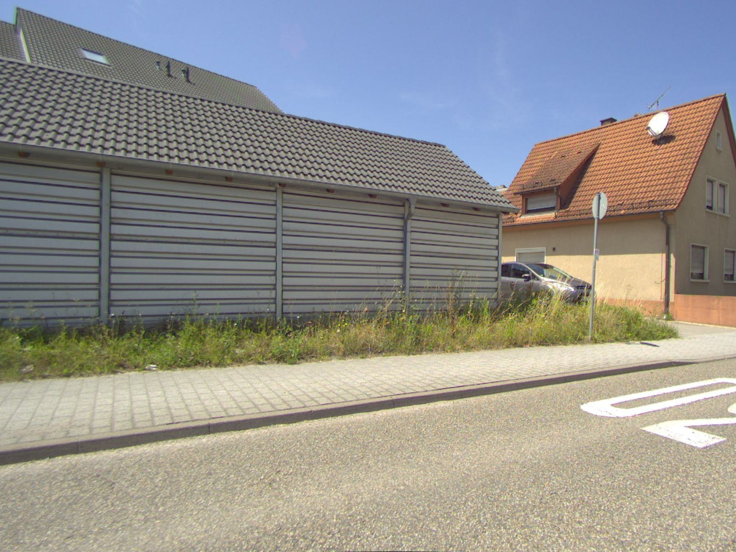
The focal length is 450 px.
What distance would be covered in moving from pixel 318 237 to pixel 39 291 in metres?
4.39

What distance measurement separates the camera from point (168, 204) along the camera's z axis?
7783 millimetres

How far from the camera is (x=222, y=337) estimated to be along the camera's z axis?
7099 millimetres

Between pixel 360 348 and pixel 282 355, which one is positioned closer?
pixel 282 355

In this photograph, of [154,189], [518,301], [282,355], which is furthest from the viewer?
[518,301]

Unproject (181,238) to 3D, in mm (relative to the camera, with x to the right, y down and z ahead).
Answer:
(-3119, -614, 7846)

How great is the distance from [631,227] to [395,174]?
1230 centimetres

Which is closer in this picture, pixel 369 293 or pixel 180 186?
pixel 180 186

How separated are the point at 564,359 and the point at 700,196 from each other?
1508cm

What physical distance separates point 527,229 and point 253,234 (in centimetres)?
1657

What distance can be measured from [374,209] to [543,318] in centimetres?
409

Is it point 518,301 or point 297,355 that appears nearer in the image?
point 297,355

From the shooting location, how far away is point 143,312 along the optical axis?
299 inches

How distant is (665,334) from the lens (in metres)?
11.5

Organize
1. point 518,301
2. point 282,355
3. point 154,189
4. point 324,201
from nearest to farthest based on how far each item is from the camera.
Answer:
point 282,355
point 154,189
point 324,201
point 518,301

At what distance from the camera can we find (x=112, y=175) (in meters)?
7.34

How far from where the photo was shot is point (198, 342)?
7004mm

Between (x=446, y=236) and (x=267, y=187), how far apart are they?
13.5 feet

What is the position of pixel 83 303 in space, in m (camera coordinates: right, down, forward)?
(-4.32, 0.41, 7.19)

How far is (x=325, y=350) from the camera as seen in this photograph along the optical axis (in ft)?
24.6

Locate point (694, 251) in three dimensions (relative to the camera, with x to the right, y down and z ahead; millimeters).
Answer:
(13438, -950, 17804)

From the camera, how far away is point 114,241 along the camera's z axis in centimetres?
736

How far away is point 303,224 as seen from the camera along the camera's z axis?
8736 mm
